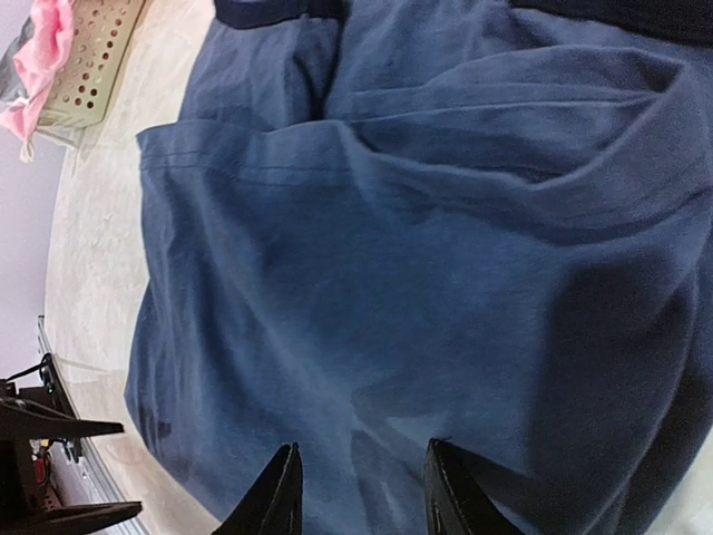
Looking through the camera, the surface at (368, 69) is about 0.133m away.
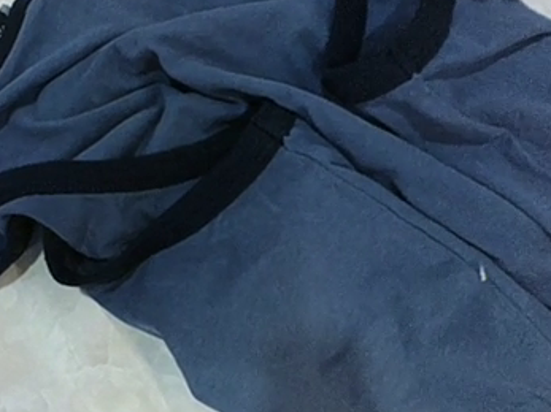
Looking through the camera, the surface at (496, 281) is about 0.221m away.
